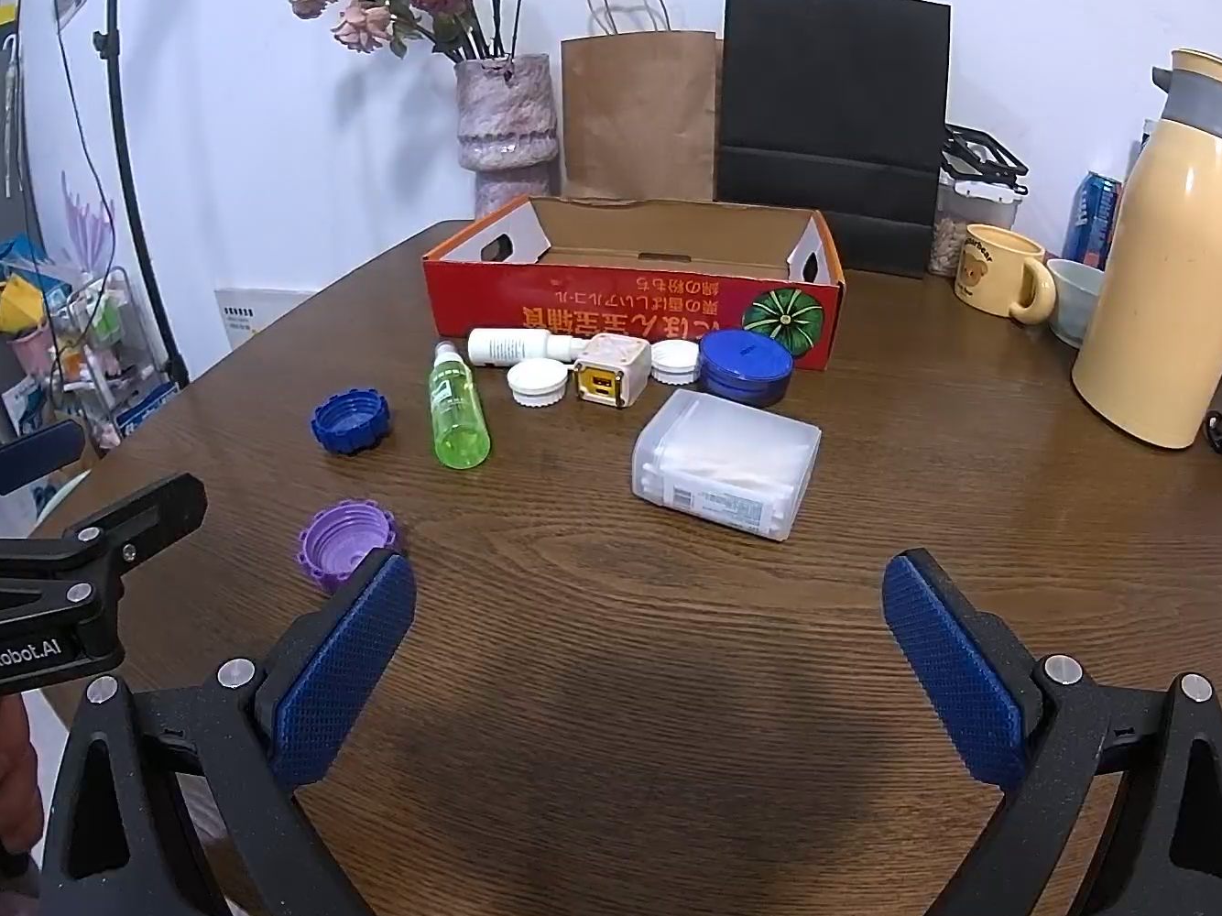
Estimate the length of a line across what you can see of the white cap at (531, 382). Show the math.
Real span: about 4.0 cm
Edge pixels: (507, 382), (566, 382)
Apparent span = 566 - 507 = 59 px
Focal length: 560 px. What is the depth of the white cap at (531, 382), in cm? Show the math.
Depth = focal length * real span / apparent span = 560 * 4.0 / 59 = 38.0 cm
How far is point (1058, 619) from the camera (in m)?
0.210
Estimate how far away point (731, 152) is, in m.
0.589
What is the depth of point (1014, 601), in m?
0.224
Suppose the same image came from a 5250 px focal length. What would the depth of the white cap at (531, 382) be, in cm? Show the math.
Depth = focal length * real span / apparent span = 5250 * 4.0 / 59 = 355.9 cm
